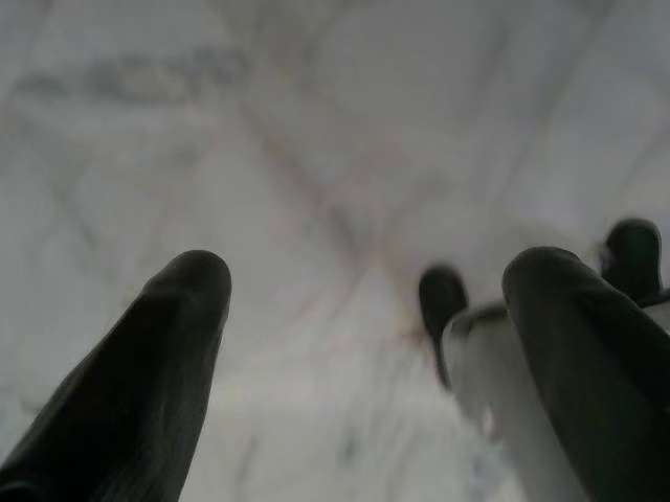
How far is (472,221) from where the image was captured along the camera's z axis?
1.969 feet

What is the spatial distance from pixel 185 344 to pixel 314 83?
587mm

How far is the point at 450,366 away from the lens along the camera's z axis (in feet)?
0.759

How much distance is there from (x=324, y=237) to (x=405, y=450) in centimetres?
33.5

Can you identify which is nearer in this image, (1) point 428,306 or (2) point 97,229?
(1) point 428,306

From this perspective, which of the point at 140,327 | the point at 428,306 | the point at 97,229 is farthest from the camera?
the point at 97,229

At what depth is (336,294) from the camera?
0.620m

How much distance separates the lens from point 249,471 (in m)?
0.647

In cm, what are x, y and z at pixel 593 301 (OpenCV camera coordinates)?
(4.5, 0.9, 7.5)

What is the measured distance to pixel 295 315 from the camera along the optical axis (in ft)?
2.058

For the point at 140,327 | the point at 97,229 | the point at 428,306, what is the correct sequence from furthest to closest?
1. the point at 97,229
2. the point at 428,306
3. the point at 140,327

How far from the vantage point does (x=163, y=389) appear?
64 mm

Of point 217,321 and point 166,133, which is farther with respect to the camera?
point 166,133

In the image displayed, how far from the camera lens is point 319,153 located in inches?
23.99

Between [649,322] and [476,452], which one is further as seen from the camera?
[476,452]

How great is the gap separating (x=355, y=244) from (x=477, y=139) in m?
0.224

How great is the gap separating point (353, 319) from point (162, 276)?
1.793 ft

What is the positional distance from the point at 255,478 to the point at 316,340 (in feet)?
0.778

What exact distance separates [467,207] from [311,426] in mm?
393

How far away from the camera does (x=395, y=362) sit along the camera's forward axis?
0.619 meters

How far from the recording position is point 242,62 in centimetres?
61.1

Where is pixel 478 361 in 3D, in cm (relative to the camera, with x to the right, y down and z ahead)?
(5.5, 4.5, 16.9)

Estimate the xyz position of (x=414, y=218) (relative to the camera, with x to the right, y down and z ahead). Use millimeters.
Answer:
(106, -43, 606)
